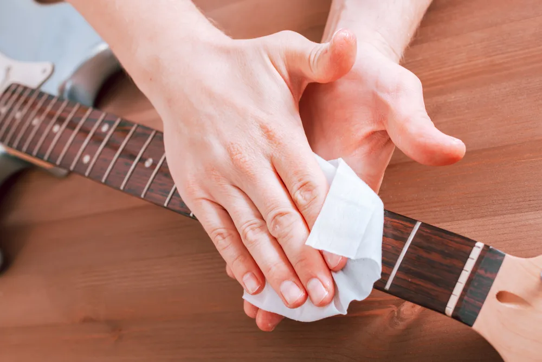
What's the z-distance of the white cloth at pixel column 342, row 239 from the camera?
12.4 inches
